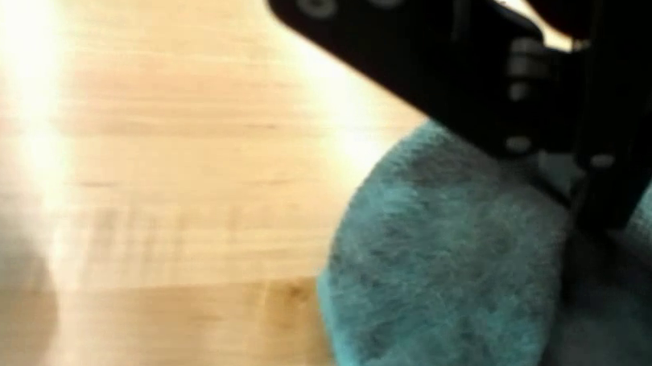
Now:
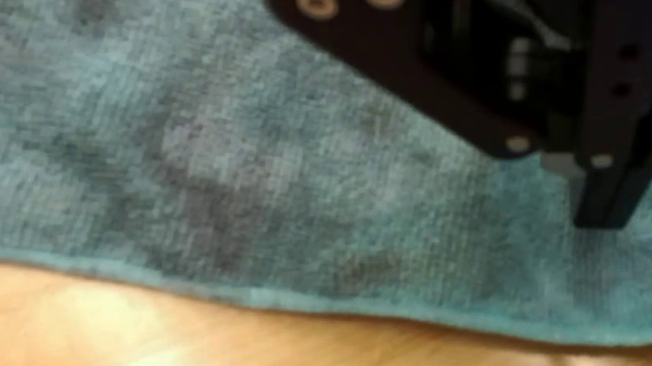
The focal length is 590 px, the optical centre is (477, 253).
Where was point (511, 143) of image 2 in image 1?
on the gripper
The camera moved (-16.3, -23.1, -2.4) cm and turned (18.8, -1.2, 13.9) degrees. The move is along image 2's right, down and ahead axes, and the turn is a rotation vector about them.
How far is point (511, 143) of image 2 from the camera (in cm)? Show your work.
Same point in image 1: it moves with the camera, so can't triangulate
Estimated depth ~ 11.0 cm
